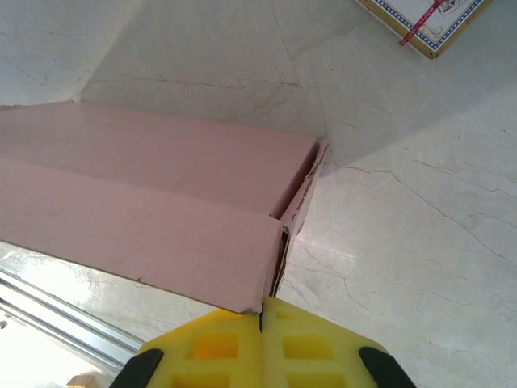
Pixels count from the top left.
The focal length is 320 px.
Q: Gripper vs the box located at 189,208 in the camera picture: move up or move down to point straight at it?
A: up
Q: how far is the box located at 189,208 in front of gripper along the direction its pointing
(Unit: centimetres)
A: 2.0 centimeters
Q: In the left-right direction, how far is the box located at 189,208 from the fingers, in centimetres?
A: 2.2 centimeters left
